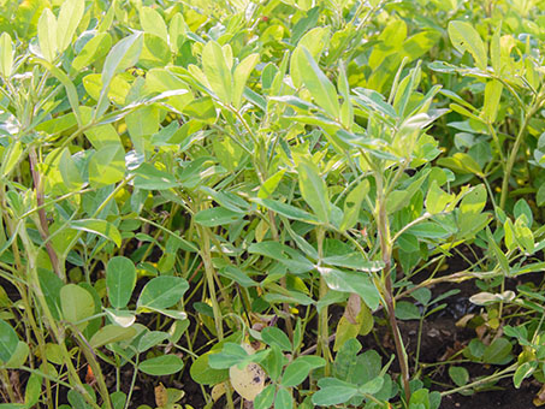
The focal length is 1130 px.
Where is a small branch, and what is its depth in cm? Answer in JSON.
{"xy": [43, 215], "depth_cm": 94.5}
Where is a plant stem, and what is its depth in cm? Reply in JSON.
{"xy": [389, 283], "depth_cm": 93.8}
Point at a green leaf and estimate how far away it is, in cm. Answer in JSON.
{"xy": [117, 65], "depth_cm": 85.8}
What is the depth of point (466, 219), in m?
0.999
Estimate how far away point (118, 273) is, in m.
0.936
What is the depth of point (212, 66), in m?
0.857
